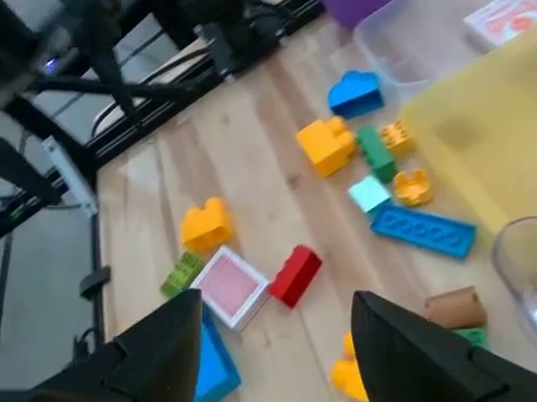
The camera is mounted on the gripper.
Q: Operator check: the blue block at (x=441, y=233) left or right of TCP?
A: right
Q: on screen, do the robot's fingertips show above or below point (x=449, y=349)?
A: above
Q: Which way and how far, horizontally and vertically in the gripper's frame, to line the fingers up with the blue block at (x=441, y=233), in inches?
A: 7.2 right / 3.4 down
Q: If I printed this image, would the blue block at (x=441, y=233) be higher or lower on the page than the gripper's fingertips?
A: higher
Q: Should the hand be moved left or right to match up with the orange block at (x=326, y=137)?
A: right
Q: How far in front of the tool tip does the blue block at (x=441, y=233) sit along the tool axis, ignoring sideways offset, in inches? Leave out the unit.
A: 11.3
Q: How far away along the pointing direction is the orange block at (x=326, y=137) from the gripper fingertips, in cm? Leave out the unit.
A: 43.1
